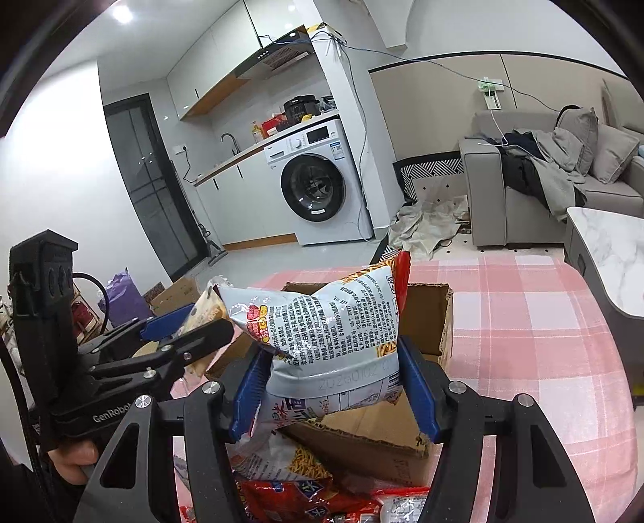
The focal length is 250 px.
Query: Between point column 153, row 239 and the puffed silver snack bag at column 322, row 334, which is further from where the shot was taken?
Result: Point column 153, row 239
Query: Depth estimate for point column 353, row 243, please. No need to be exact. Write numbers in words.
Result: Seven feet
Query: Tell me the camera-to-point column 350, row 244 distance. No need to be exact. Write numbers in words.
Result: Seven feet
